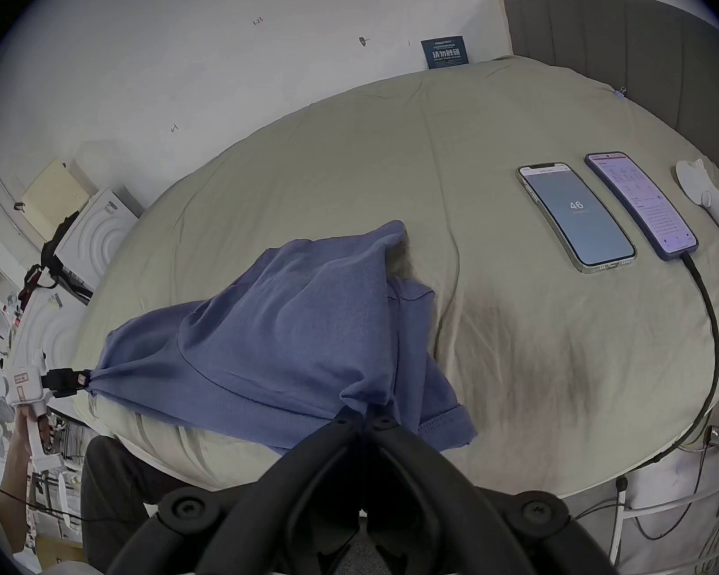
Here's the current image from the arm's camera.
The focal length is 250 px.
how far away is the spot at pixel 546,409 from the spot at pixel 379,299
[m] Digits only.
0.130
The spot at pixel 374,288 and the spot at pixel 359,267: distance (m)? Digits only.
0.022
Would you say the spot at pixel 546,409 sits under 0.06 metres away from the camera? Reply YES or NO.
NO
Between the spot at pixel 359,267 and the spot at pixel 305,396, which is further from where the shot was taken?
spot at pixel 359,267
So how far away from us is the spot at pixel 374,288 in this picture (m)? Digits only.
0.166
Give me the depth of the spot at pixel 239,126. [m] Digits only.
0.960
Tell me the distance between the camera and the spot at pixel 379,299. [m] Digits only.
0.162
